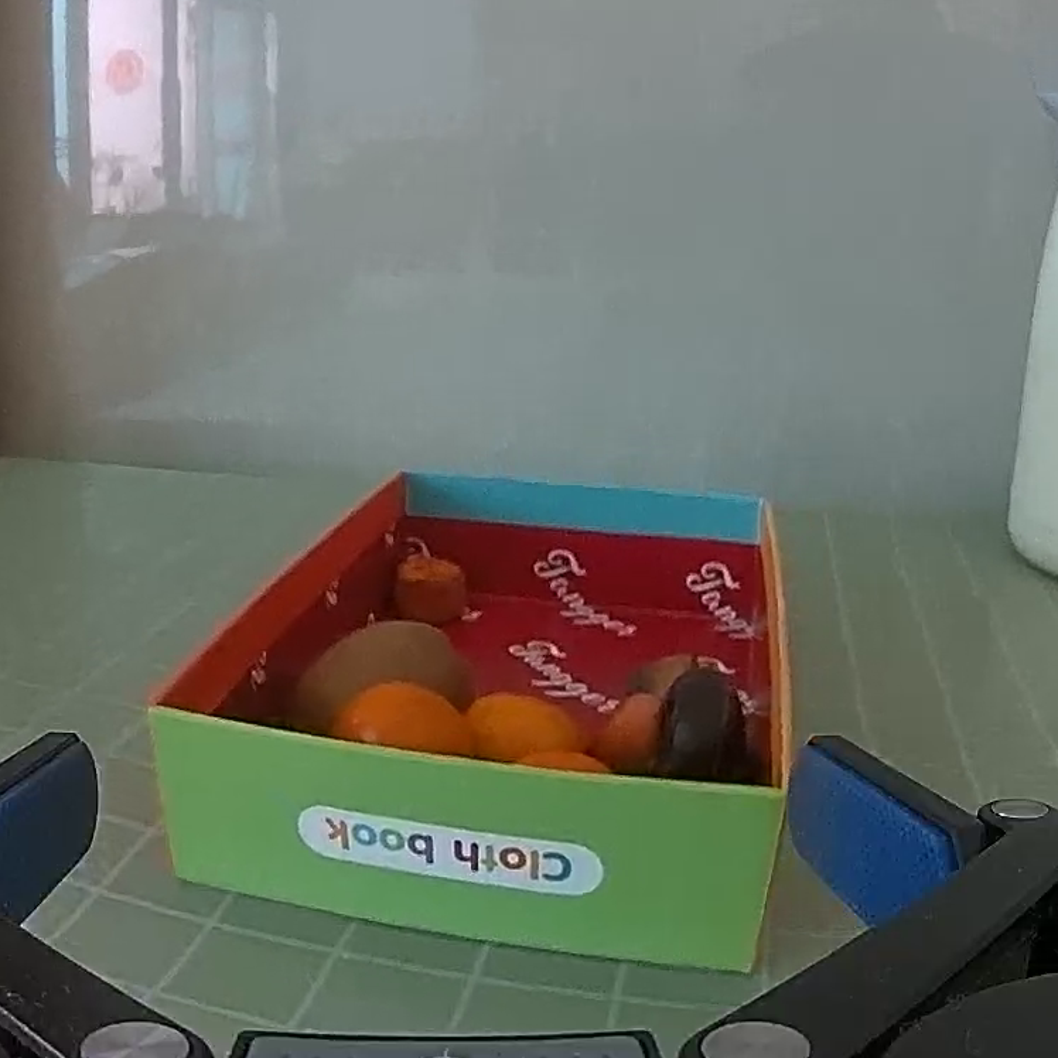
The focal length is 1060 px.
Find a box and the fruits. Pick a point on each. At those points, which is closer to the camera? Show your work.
Box: pixel (470, 862), depth ≈ 24.9 cm
Fruits: pixel (447, 716), depth ≈ 29.5 cm
Depths: 24.9 < 29.5
Answer: box
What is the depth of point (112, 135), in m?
0.688
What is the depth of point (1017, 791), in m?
0.313
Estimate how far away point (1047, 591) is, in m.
0.470
